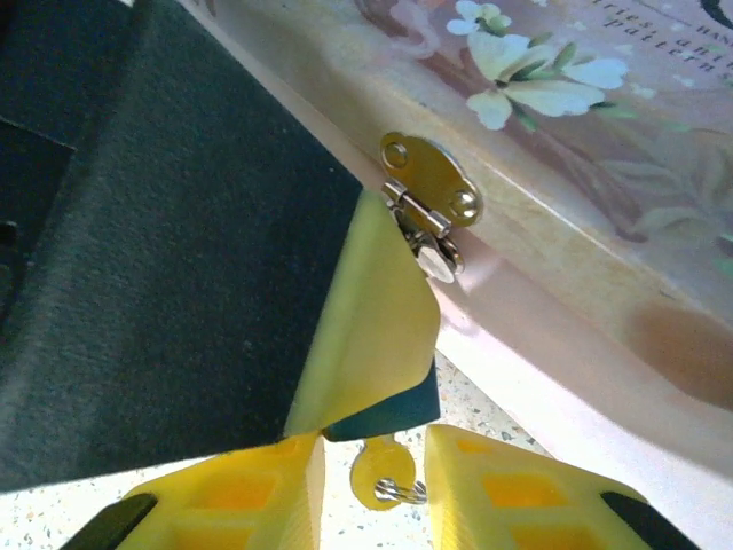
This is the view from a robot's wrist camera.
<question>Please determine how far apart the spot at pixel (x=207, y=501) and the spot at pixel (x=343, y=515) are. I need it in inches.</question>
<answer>5.2in</answer>
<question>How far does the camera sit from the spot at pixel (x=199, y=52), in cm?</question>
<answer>5.2cm</answer>
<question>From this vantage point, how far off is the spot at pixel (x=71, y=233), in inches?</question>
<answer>1.9in</answer>
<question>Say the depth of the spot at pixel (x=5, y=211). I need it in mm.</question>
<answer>47mm</answer>
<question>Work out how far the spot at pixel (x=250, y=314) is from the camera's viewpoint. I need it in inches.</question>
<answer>2.2in</answer>
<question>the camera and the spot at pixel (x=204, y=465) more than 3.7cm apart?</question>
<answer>yes</answer>
